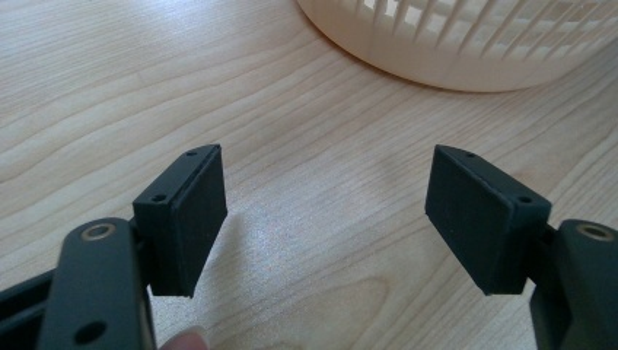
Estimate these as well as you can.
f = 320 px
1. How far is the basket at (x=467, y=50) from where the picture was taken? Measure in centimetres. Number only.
13
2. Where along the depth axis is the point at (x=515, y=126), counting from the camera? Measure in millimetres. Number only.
152
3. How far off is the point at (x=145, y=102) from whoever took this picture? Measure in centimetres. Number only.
14
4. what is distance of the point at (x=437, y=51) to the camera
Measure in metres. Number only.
0.14
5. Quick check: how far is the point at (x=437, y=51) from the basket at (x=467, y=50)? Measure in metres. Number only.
0.01
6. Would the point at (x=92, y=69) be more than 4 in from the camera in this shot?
yes
